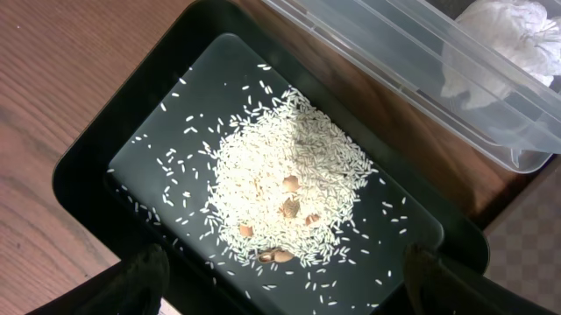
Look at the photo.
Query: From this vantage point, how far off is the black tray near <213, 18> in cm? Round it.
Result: about 21cm
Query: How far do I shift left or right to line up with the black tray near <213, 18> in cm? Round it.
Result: left: 5cm
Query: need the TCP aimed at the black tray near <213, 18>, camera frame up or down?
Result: up
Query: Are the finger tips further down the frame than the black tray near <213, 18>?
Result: yes
